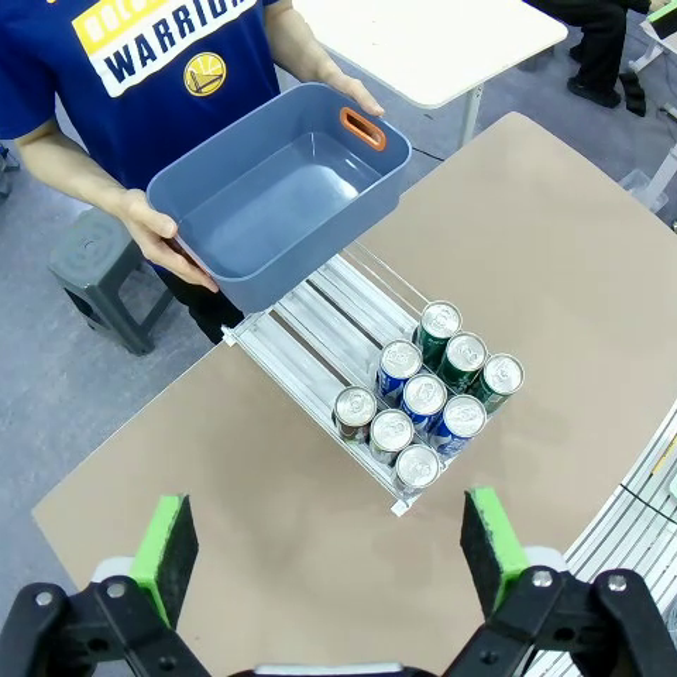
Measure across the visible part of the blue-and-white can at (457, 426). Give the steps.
Physical span: about 4.2 cm
Endpoints: (442, 419), (474, 435)
Apparent span = sqrt((474 - 442)^2 + (435 - 419)^2) = 36 px
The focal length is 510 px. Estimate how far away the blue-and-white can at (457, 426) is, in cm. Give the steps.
Distance from the camera = focal length * physical span / apparent span = 510 * 4.2 / 36 = 59.5 cm
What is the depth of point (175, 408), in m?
0.75
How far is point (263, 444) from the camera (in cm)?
72.4
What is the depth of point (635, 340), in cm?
74.8
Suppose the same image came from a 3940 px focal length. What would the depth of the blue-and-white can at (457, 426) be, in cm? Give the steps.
Distance from the camera = focal length * physical span / apparent span = 3940 * 4.2 / 36 = 459.7 cm
